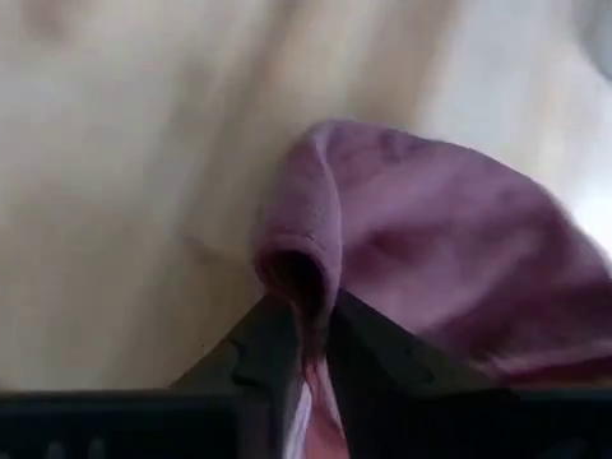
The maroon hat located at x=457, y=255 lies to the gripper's right.
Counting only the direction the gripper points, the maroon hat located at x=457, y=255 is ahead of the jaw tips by 6.6 centimetres.
